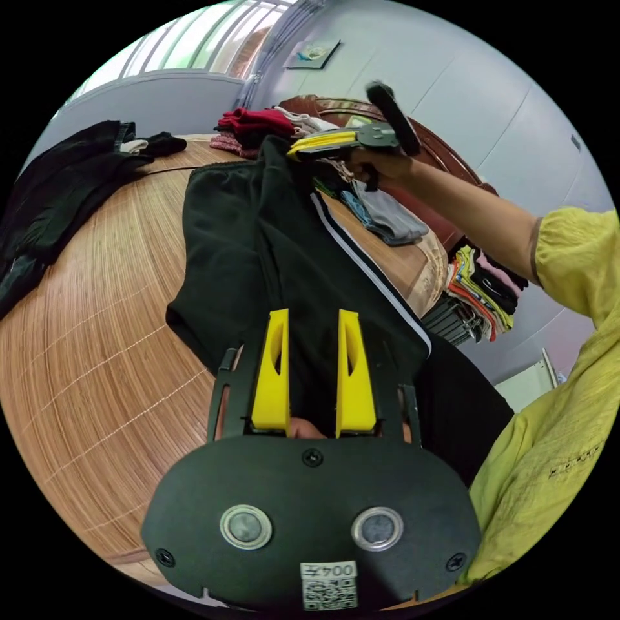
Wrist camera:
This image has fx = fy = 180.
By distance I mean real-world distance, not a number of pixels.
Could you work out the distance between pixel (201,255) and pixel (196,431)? The straight-line distance between pixel (201,255) and pixel (196,431) is 22.9 cm.
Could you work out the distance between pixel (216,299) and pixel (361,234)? The straight-line distance between pixel (216,299) and pixel (361,234) is 57.2 cm.
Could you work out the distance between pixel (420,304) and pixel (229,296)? The straight-line distance between pixel (420,304) and pixel (229,296) is 52.7 cm.
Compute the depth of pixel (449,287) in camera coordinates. The range from the camera to pixel (449,287) is 81.6 cm.
